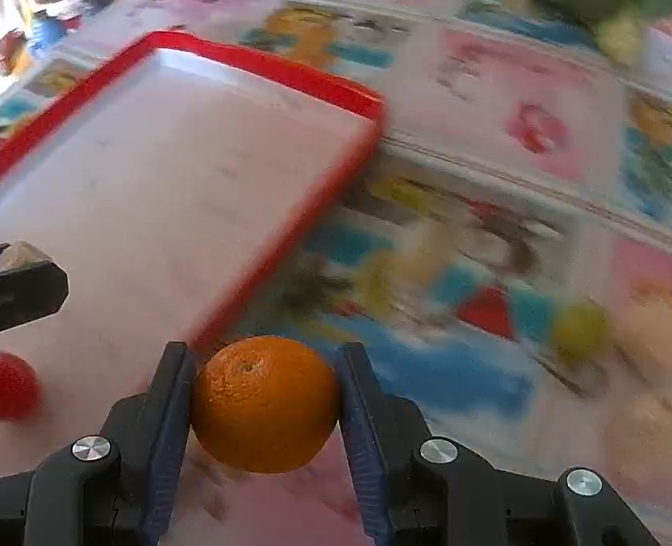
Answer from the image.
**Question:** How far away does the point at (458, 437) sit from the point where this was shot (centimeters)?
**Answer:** 18 cm.

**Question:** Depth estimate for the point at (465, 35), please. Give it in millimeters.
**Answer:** 328 mm.

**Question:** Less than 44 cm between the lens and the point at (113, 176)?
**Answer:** Yes.

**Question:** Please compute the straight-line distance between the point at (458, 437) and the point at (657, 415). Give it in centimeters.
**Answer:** 9 cm.

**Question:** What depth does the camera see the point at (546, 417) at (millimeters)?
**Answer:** 184 mm.

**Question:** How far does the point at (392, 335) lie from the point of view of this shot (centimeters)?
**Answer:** 21 cm.

